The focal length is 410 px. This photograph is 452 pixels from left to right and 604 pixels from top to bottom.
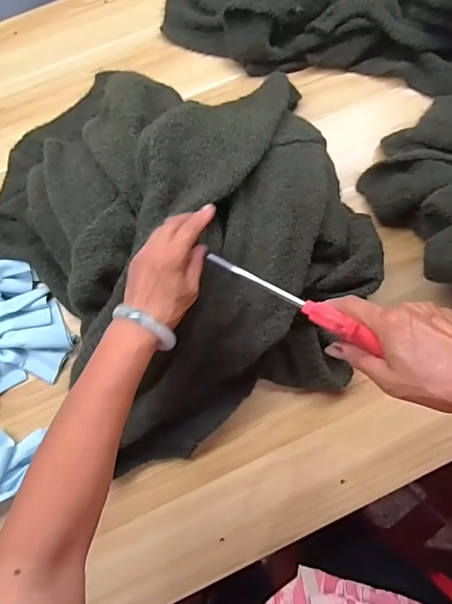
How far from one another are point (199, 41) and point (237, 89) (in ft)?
0.39

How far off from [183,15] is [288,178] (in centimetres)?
43.8

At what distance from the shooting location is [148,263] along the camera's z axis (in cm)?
40.4

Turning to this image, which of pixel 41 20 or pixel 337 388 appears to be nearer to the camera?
pixel 337 388

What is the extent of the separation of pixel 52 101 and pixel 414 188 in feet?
2.01

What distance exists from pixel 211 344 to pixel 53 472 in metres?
0.23

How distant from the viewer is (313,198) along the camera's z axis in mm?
520

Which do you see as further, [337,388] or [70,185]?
[337,388]

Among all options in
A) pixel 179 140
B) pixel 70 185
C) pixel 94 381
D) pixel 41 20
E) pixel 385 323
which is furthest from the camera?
pixel 41 20

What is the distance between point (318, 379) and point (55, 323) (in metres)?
0.39

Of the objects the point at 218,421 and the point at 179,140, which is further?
the point at 218,421

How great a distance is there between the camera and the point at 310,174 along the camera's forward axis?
52.2cm

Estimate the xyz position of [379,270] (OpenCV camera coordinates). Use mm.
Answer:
(207, -45, 575)

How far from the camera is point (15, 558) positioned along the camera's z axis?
29.3cm

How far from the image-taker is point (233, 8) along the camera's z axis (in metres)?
0.65

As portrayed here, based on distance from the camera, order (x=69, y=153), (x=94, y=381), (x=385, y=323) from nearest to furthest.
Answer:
(x=385, y=323), (x=94, y=381), (x=69, y=153)

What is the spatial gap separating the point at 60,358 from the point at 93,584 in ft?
0.94

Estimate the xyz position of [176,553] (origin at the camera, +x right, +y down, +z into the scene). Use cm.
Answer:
(-6.8, 32.8, 56.3)

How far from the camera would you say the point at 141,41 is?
2.284 ft

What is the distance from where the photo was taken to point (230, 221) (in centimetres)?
50.6

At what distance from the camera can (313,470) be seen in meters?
0.59

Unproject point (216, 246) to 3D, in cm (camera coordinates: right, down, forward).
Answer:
(-1.2, -6.9, 50.4)

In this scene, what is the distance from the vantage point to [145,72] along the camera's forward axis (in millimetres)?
687
